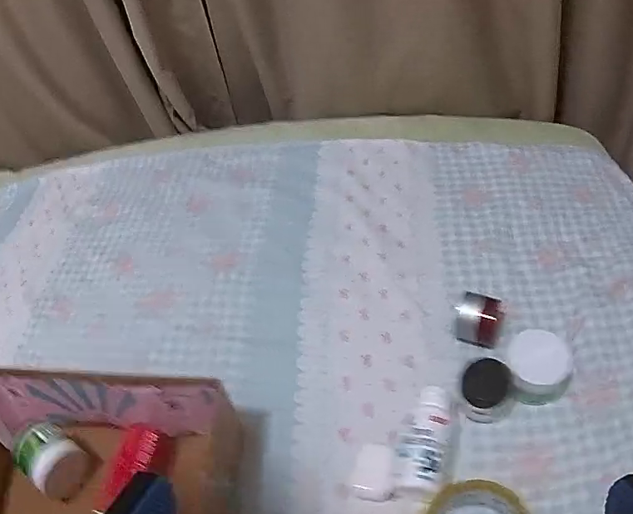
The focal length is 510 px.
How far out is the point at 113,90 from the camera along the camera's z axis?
38.86 inches

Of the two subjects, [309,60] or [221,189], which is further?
[309,60]

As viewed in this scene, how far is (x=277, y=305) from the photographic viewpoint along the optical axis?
0.624m

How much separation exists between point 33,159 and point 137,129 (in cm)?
30.0

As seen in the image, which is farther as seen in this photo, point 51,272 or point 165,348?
point 51,272

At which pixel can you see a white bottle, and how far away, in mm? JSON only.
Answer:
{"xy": [426, 442], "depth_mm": 447}

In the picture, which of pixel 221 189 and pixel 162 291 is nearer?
pixel 162 291

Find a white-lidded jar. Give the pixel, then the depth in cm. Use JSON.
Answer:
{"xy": [539, 365], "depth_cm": 46.8}

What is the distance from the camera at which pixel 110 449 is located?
0.498m

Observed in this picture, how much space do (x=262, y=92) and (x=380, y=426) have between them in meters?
0.749

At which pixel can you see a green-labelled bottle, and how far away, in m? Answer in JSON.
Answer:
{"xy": [46, 455], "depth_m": 0.447}

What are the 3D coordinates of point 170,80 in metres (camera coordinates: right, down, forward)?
(-0.292, -0.352, 0.951)

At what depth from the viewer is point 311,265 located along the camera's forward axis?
2.175 ft

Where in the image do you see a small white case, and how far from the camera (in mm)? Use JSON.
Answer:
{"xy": [371, 471], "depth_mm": 454}

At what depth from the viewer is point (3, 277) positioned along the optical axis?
0.757 m

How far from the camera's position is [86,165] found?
3.120ft

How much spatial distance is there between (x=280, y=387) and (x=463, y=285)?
9.86 inches

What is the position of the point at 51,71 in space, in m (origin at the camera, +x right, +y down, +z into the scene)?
(-0.560, -0.400, 0.932)

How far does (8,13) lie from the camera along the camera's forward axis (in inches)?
32.52

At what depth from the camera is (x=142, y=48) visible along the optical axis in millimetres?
889

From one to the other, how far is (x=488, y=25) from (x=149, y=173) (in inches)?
25.60

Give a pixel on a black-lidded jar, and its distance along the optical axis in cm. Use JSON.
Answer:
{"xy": [485, 388], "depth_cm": 46.0}
